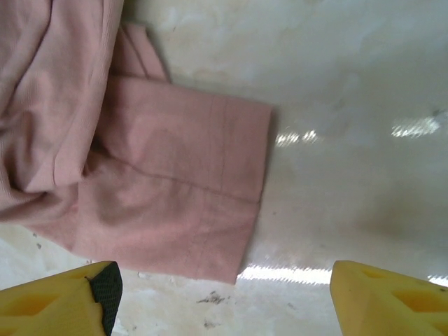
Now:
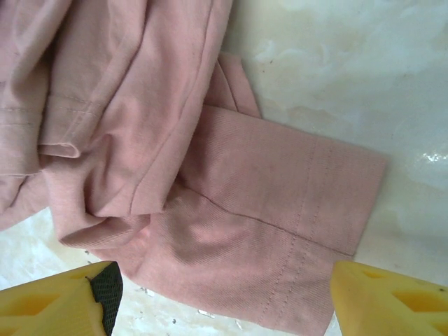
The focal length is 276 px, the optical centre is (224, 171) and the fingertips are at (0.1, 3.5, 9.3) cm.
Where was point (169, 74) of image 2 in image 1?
[78, 47]
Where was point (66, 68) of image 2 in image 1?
out of view
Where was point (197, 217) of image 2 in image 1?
[122, 184]
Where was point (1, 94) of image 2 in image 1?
out of view
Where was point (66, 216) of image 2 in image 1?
out of view
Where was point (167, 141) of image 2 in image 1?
[79, 110]
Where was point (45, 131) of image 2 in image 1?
out of view
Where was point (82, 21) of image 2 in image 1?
out of view
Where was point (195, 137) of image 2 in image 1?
[110, 107]
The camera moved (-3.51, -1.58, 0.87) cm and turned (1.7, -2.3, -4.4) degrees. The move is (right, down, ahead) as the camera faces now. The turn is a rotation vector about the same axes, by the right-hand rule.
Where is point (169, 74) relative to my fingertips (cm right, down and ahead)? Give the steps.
Match in image 1: (78, 47)
Lens distortion: small
Corrected for the turn = (78, 47) rotated by (-1.7, 2.3, 4.4) degrees = (103, 49)
Disparity in x = 103 - 169 = -66 px
Pixels from centre = 103 - 224 = -121 px
Depth = (focal length * move right - pixels from centre * move ahead) / disparity = (276 * (-3.51) - (-121) * 0.87) / (-66) = (-968.76 - (-105.27)) / (-66) = -863.49 / (-66) = 13.1 cm
Right of the camera = (x - centre x) * depth / focal length = (169 - 224) * 13.1 / 276 = -2.6 cm
Down from the camera = (y - centre y) * depth / focal length = (74 - 171) * 13.1 / 276 = -4.6 cm
From the fingertips = (right, down, depth) - fingertips = (-2.6, -4.6, 13.1) - (0.1, 3.5, 9.3) = (-2.7, -8.1, 3.8) cm
Between the fingers? no
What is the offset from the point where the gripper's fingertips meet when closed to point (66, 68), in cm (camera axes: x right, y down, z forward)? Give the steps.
Match in image 1: out of view, so can't triangulate
Depth by eye ≈ 12.1 cm
Right of the camera = (x - centre x) * depth / focal length = (66 - 224) * 12.1 / 276 = -6.9 cm
Down from the camera = (y - centre y) * depth / focal length = (68 - 171) * 12.1 / 276 = -4.5 cm
From the fingertips = (right, down, depth) - fingertips = (-6.9, -4.5, 12.1) - (0.1, 3.5, 9.3) = (-7.0, -8.0, 2.8) cm
Between the fingers? no
